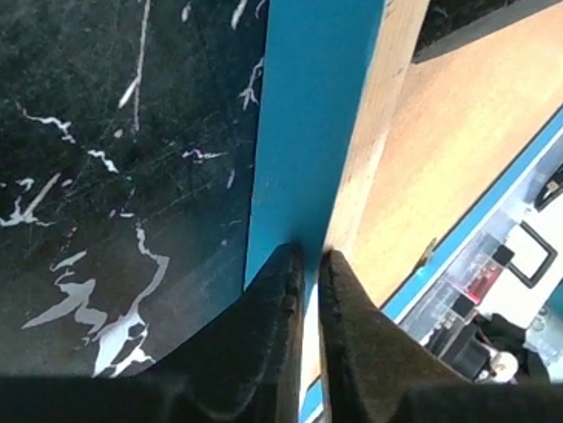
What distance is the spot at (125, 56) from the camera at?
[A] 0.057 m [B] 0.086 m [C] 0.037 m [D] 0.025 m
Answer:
B
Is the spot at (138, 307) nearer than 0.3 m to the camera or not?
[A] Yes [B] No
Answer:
A
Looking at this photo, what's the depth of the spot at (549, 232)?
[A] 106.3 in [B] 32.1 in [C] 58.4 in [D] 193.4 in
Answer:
A
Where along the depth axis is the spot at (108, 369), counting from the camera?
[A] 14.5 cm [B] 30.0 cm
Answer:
A
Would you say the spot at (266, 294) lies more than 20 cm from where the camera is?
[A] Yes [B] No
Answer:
B
